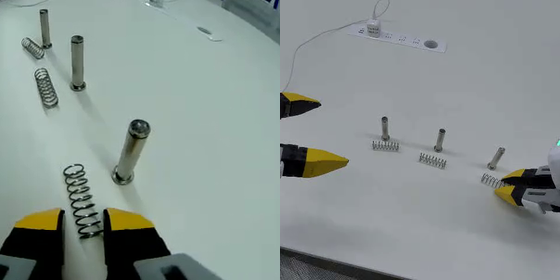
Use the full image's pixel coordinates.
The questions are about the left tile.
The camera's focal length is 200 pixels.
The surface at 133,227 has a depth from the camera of 8.7 centimetres.
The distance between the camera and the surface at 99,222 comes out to 12.2 centimetres.
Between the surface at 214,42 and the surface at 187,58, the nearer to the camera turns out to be the surface at 187,58.
